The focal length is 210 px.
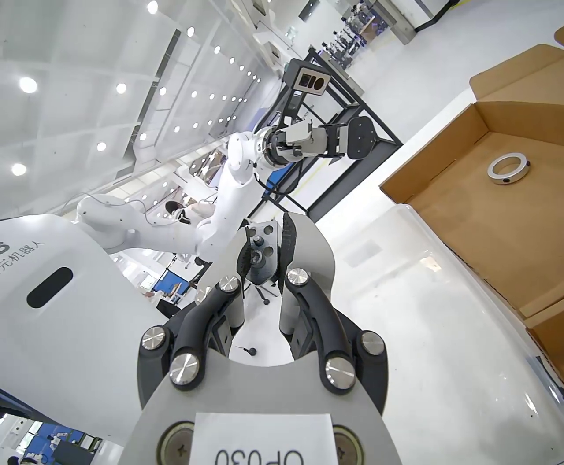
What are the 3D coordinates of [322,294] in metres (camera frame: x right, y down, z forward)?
(0.020, 0.025, 0.080)

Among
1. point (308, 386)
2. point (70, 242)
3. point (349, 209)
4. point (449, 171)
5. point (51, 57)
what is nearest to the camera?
point (308, 386)

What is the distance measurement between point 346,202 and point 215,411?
64.7 cm

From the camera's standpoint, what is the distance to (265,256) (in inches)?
4.75

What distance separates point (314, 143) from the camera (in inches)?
12.69

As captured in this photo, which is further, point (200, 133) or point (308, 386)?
point (200, 133)

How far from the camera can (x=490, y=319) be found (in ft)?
0.688

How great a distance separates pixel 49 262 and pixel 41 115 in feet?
12.628

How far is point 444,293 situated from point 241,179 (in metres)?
0.402

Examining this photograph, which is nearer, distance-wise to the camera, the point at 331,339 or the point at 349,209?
the point at 331,339

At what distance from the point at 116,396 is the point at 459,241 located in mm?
550

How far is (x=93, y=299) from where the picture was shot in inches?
12.41

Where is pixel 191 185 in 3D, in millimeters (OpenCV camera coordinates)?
(-2033, -1076, 5367)

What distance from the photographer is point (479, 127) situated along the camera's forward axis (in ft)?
1.136

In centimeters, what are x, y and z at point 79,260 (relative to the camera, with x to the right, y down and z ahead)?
(-29.7, 5.0, 32.3)

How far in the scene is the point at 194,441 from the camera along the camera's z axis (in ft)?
0.152

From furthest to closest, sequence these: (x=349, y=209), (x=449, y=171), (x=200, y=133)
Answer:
(x=200, y=133), (x=349, y=209), (x=449, y=171)

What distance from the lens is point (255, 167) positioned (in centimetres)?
42.0

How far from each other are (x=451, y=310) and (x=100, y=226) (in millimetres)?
636

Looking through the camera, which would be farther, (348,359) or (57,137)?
(57,137)

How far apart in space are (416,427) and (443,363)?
0.074 m

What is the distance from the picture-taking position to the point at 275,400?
0.055 metres

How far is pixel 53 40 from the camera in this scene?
2.133 metres
